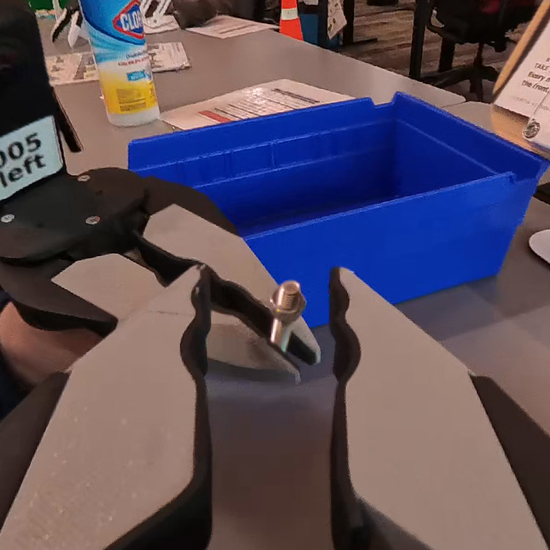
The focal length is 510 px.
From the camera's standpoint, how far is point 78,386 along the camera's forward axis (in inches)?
3.50

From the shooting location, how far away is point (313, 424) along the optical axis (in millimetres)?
319

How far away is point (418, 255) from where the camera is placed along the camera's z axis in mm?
388

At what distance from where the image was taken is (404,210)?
350 mm

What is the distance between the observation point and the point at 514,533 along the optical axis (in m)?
0.064

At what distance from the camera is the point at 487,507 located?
67 mm

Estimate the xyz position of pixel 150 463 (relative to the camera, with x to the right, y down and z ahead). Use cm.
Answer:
(-1.9, 2.9, 7.4)

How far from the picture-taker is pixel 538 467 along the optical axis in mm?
74

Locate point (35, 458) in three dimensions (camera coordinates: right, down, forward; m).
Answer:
(-0.036, 0.028, 0.074)

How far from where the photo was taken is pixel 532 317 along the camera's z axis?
393 millimetres

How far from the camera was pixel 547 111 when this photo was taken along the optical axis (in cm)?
38.7
